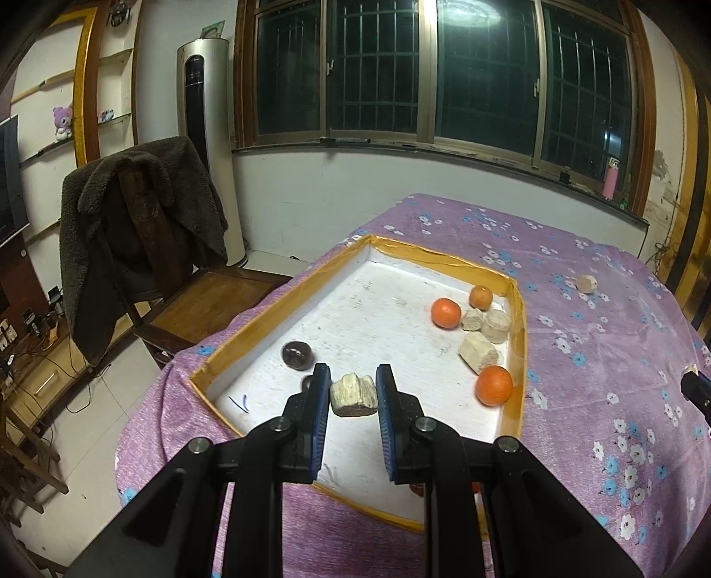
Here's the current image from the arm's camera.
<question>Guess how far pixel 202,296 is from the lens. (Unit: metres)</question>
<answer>0.799</answer>
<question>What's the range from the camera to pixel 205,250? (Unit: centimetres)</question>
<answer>89.4</answer>
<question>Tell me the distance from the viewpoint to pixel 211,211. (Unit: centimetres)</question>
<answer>84.4</answer>
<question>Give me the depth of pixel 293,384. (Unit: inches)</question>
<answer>8.7</answer>
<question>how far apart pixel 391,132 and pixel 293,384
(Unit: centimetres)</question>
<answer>156.3</answer>
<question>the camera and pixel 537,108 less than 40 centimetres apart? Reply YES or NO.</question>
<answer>NO</answer>
